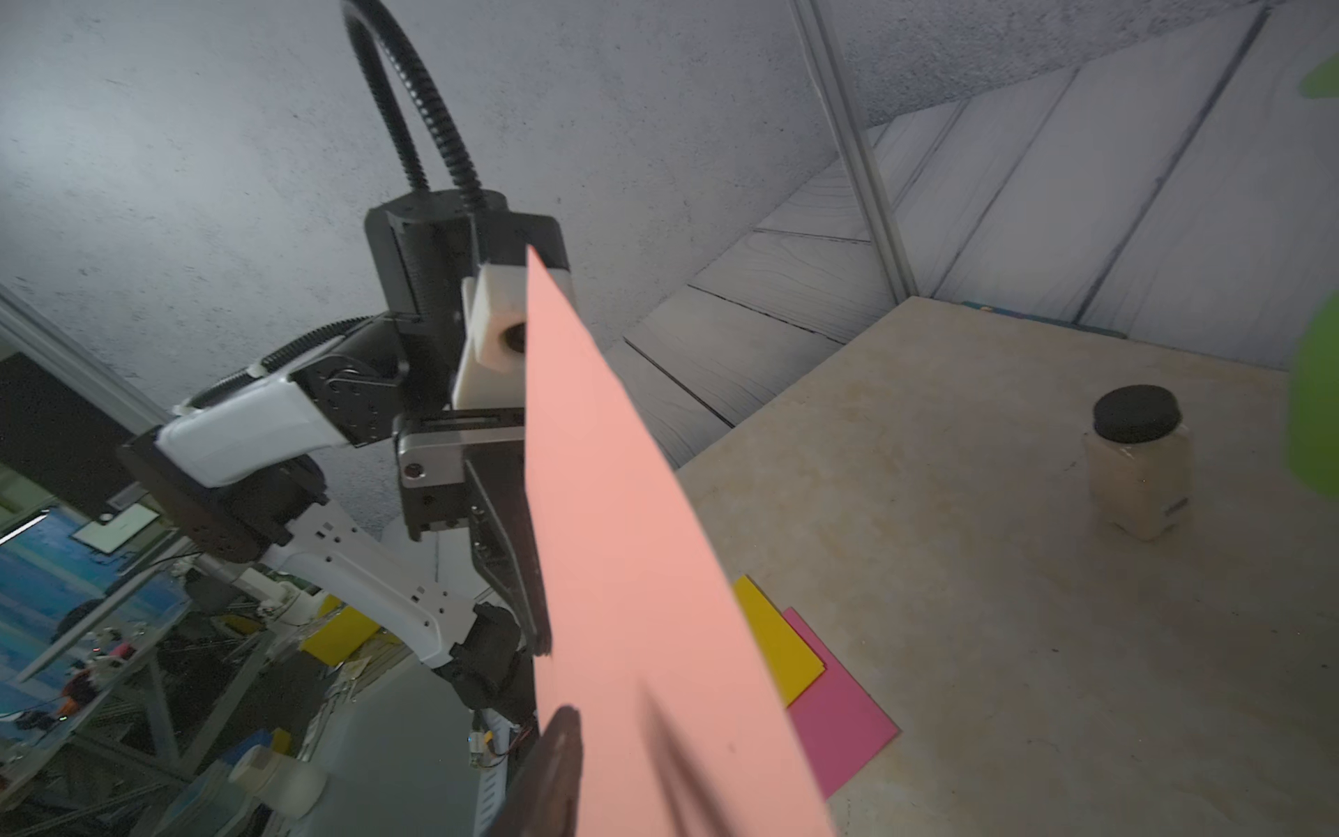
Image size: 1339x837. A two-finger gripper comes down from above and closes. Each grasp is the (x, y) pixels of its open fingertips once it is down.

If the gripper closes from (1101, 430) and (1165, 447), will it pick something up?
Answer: No

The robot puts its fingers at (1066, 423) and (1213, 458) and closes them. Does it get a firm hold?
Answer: Yes

